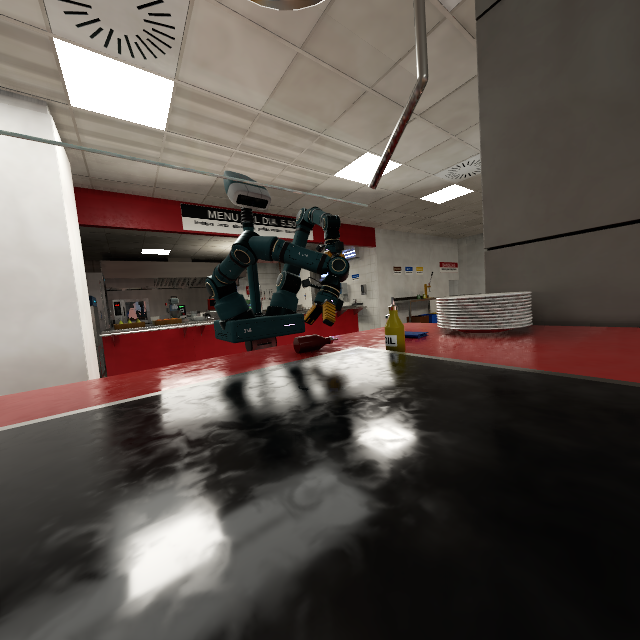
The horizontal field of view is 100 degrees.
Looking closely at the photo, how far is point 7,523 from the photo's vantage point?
191mm

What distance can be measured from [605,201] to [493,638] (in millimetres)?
1213

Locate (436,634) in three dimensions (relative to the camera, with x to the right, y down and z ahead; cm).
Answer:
(4.8, 13.0, 11.0)

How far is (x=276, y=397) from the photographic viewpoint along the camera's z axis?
40.7cm

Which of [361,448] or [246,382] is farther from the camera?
[246,382]

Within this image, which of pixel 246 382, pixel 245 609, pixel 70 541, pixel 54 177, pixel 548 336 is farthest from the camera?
pixel 54 177

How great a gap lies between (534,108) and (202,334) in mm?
3548

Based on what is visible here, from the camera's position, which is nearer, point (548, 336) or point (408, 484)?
point (408, 484)

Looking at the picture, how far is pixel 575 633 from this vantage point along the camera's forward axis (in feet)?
0.351

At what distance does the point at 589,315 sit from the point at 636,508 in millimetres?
1030

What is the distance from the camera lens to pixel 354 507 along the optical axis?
0.593 ft

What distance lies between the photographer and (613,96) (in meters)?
0.804

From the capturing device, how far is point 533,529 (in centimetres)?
15.4

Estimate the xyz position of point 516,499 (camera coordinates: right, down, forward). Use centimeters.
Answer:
(13.0, 11.9, 17.6)

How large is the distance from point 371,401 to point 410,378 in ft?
0.389

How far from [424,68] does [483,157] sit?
57.3 cm

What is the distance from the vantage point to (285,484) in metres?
0.209

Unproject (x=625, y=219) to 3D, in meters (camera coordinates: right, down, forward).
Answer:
(0.927, -0.305, 0.810)

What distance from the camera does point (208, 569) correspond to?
0.478 ft

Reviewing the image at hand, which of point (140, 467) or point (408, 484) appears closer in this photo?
point (408, 484)

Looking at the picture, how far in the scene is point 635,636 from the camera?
10.5cm

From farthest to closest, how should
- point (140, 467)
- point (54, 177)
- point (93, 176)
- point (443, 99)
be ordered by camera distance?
point (93, 176) > point (443, 99) > point (54, 177) > point (140, 467)

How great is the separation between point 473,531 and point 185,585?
0.527 feet
